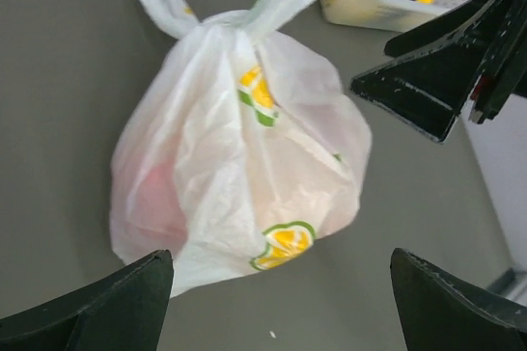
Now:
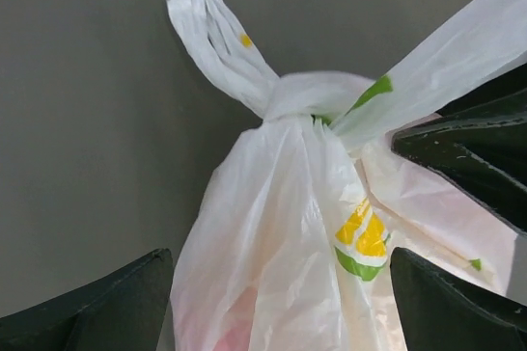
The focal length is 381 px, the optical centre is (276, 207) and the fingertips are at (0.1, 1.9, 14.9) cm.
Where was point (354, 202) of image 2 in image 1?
[252, 64]
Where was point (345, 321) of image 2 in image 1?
[244, 138]
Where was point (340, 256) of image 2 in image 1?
[241, 94]
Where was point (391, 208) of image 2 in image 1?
[282, 105]
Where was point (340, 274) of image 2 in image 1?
[241, 105]
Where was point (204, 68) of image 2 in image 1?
[157, 19]
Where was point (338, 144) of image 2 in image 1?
[242, 32]
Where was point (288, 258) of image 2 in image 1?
[205, 101]
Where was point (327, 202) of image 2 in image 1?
[234, 62]
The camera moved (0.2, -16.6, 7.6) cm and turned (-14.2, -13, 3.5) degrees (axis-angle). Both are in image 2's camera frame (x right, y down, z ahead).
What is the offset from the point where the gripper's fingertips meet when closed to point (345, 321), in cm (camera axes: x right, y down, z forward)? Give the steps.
Same point in image 1: (244, 138)
Lens distortion: small
With the camera's turn undone = (244, 138) rotated by (14.2, 13, -3.5) degrees = (325, 32)
Parallax in y = 32 - 321 = -289 px
Pixels from centre = 32 - 207 = -175 px
Depth = (focal length * move down - pixels from centre * move ahead) / parallax = (381 * (-16.6) - (-175) * 7.6) / (-289) = (-6324.6 - (-1330)) / (-289) = -4994.6 / (-289) = 17.3 cm
Right of the camera = (x - centre x) * depth / focal length = (345 - 276) * 17.3 / 381 = 3.1 cm
Down from the camera = (y - centre y) * depth / focal length = (321 - 207) * 17.3 / 381 = 5.2 cm
Offset = (right, down, depth) - fingertips = (3.1, 5.2, 17.3) - (0.1, 1.9, 14.9) = (3.0, 3.3, 2.4) cm
Would the fingertips close on that exact spot? no
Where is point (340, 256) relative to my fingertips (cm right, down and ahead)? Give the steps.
Same point in image 1: (241, 94)
Lens distortion: small
With the camera's turn undone = (241, 94) rotated by (14.2, 13, -3.5) degrees = (318, -20)
Parallax in y = -20 - 256 = -276 px
Pixels from centre = -20 - 207 = -227 px
Depth = (focal length * move down - pixels from centre * move ahead) / parallax = (381 * (-16.6) - (-227) * 7.6) / (-276) = (-6324.6 - (-1725.2)) / (-276) = -4599.4 / (-276) = 16.7 cm
Right of the camera = (x - centre x) * depth / focal length = (340 - 276) * 16.7 / 381 = 2.8 cm
Down from the camera = (y - centre y) * depth / focal length = (256 - 207) * 16.7 / 381 = 2.1 cm
Offset = (right, down, depth) - fingertips = (2.8, 2.1, 16.7) - (0.1, 1.9, 14.9) = (2.7, 0.2, 1.8) cm
Would the fingertips close on that exact spot? maybe
